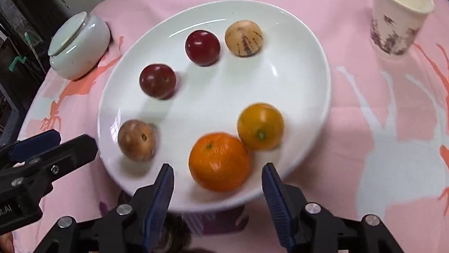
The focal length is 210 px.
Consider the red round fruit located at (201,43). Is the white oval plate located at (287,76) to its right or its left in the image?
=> Right.
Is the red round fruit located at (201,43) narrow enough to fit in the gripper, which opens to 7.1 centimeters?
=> Yep.
